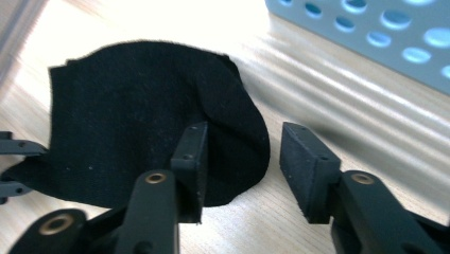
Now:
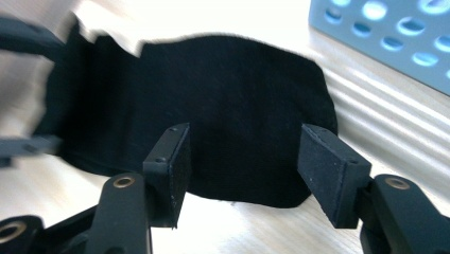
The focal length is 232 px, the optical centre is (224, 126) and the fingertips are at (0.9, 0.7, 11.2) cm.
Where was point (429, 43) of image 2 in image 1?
[376, 21]
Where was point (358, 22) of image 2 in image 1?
[308, 3]
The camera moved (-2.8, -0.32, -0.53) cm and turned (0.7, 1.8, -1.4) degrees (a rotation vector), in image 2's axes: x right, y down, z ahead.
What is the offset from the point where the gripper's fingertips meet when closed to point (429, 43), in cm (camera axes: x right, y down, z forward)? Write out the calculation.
In image 1: (376, 21)
Lens distortion: small
Corrected for the turn = (376, 21) rotated by (-0.7, -1.8, 1.4) degrees = (367, 30)
Parallax in x = 367 − 429 = -62 px
Pixels from centre = 367 − 224 = 143 px
Depth = (focal length × move right − pixels from centre × move ahead) ÷ parallax = (232 × (-2.8) − 143 × (-0.53)) ÷ (-62) = (-649.6 − (-75.79)) ÷ (-62) = -573.81 ÷ (-62) = 9.3 cm
Right of the camera = (x − centre x) × depth ÷ focal length = (429 − 224) × 9.3 ÷ 232 = 8.2 cm
Down from the camera = (y − centre y) × depth ÷ focal length = (43 − 126) × 9.3 ÷ 232 = -3.3 cm
From the fingertips = (right, down, depth) − fingertips = (8.2, -3.3, 9.3) − (0.9, 0.7, 11.2) = (7.3, -4.0, -1.9) cm
Is that point where the fingertips would close? no
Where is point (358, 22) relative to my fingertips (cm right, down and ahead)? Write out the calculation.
In image 1: (308, 3)
Lens distortion: small
Corrected for the turn = (308, 3) rotated by (-0.7, -1.8, 1.4) degrees = (302, 10)
Parallax in x = 302 − 358 = -56 px
Pixels from centre = 302 − 224 = 78 px
Depth = (focal length × move right − pixels from centre × move ahead) ÷ parallax = (232 × (-2.8) − 78 × (-0.53)) ÷ (-56) = (-649.6 − (-41.34)) ÷ (-56) = -608.26 ÷ (-56) = 10.9 cm
Right of the camera ≈ 6.4 cm
Down from the camera ≈ -5.0 cm
From the fingertips = (right, down, depth) − fingertips = (6.4, -5.0, 10.9) − (0.9, 0.7, 11.2) = (5.5, -5.7, -0.3) cm
Is that point where the fingertips would close? no
